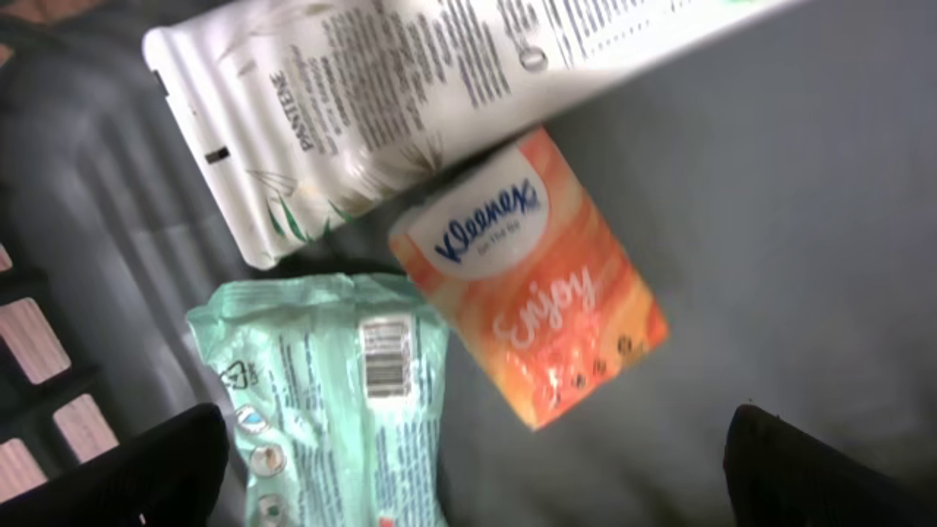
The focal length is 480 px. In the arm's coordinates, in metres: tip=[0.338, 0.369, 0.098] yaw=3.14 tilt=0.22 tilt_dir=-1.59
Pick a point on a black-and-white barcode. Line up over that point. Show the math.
Black-and-white barcode: at (385, 331)
Spot straight below the gripper: (466, 351)
Offset right in the image ≈ -0.025 m
Offset up in the image ≈ 0.000 m
Image right, in the arm's axes = (cos(yaw), sin(yaw)) = (cos(3.14), sin(3.14)) = (-1.000, 0.002)
Image up, in the arm's axes = (-sin(yaw), cos(yaw)) = (-0.002, -1.000)
Move = offset right · image right + offset up · image up = -0.025 · (-1.000, 0.002) + 0.000 · (-0.002, -1.000) = (0.025, 0.000) m
Target = tip + move = (0.338, 0.369) + (0.025, 0.000) = (0.363, 0.369) m
Distance to move = √(0.025² + 0.000²) = 0.025 m
Lined up already (within 0.02 m)? 0.025 ≥ 0.02, so no
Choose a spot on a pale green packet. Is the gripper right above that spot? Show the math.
Pale green packet: at (324, 344)
Spot straight below the gripper: (466, 351)
Offset right in the image ≈ -0.044 m
Offset up in the image ≈ -0.003 m
Image right, in the arm's axes = (cos(yaw), sin(yaw)) = (cos(3.14), sin(3.14)) = (-1.000, 0.002)
Image up, in the arm's axes = (-sin(yaw), cos(yaw)) = (-0.002, -1.000)
Move = offset right · image right + offset up · image up = -0.044 · (-1.000, 0.002) + (-0.003) · (-0.002, -1.000) = (0.044, 0.003) m
Target = tip + move = (0.338, 0.369) + (0.044, 0.003) = (0.382, 0.372) m
Distance to move = √(0.044² + 0.003²) = 0.044 m
Lined up (within 0.02 m)? 0.044 ≥ 0.02, so no
